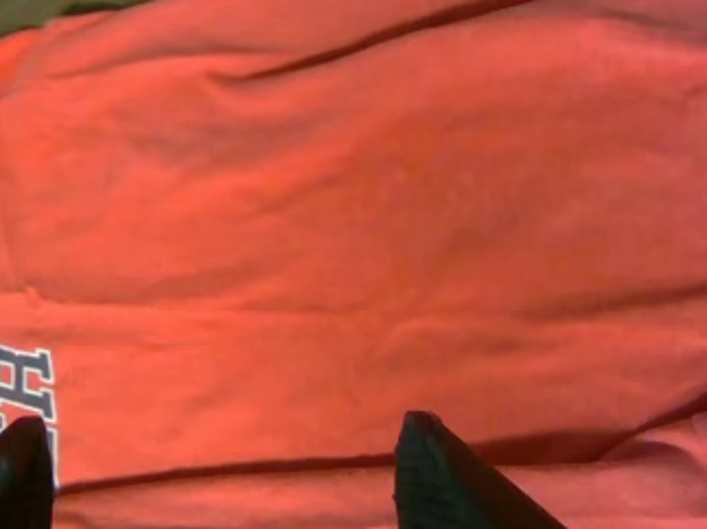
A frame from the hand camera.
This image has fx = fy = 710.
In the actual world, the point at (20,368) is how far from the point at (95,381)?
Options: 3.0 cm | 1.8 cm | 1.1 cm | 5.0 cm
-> 5.0 cm
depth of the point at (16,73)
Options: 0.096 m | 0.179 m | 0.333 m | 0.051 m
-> 0.333 m
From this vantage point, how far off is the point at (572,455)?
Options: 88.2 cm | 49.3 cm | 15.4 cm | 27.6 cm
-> 27.6 cm
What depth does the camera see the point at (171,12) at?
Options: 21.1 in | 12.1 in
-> 12.1 in
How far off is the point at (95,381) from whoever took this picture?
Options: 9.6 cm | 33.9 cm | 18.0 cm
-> 33.9 cm
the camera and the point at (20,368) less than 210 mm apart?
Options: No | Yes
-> No
